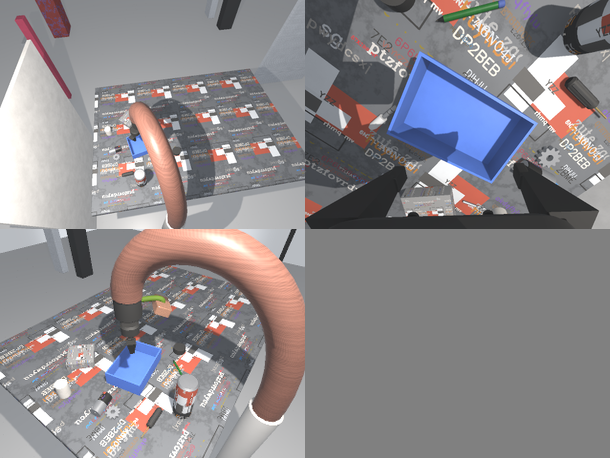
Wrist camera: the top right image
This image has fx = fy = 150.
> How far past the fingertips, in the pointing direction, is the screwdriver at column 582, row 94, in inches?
4.5 in.
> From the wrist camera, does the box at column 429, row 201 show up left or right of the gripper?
Left.
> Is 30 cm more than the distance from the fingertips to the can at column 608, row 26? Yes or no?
Yes.
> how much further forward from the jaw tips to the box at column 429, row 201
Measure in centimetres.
10.1 cm.
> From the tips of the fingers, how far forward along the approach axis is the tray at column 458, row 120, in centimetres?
12.9 cm.
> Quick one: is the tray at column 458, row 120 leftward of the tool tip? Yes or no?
Yes.
